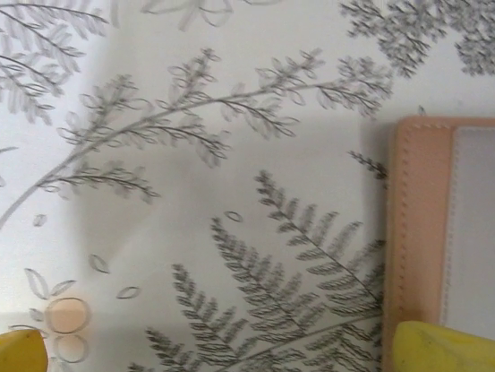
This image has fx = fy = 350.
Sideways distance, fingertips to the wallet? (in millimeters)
68 to the right
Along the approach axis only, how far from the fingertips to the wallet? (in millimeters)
20
